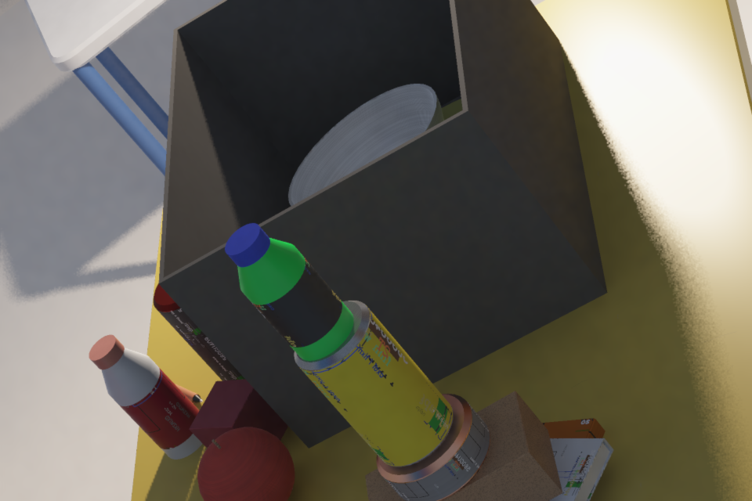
Q1. Report the depth value at the spot at pixel [600, 434]. Tell me briefly.
A1. Depth: 1.84 meters.

Q2. How far does the spot at pixel [368, 63] sit from the can at [381, 392]? Answer in a sentence.
A2. I get 0.64 meters.

Q3. Which one is more in the foreground, the bottle at [147, 396] or the can at [381, 392]? Tell me briefly.
A3. The can, by the look of it.

Q4. Determine whether the spot at pixel [150, 205] is positioned farther from the camera than the spot at pixel [368, 63].
A4. yes

Q5. Can you tell how far the spot at pixel [534, 167] is from the camera? Tell me briefly.
A5. Estimated at 1.95 meters.

Q6. How far is the spot at pixel [150, 205] located from the bottle at [147, 396]? Tell me briefly.
A6. ~1.94 meters

Q7. How far off is the spot at pixel [381, 484] from whoever took this picture? Answer in a sentence.
A7. The camera is 1.82 meters from the spot at pixel [381, 484].

